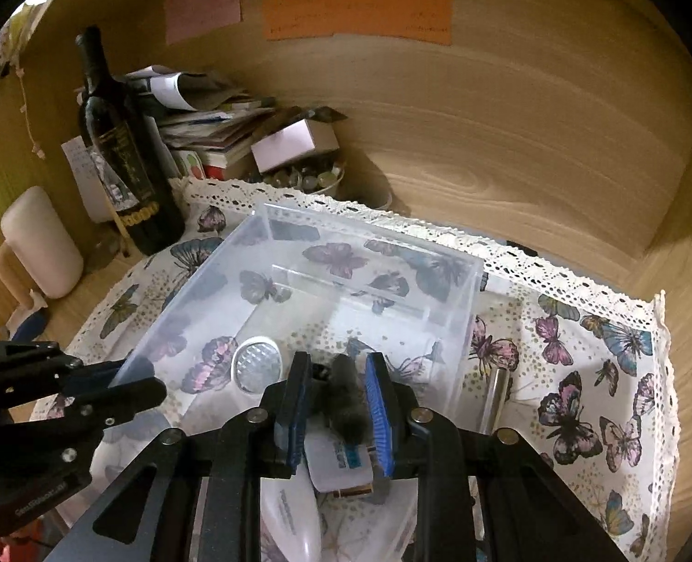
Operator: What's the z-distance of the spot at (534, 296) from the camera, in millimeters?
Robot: about 234mm
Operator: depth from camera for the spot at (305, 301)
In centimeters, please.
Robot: about 23.4cm
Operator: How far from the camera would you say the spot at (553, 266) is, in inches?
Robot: about 9.1in
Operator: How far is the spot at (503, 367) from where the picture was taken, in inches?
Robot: about 7.6in
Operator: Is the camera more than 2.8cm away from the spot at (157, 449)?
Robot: yes
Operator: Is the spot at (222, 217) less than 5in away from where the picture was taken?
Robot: no
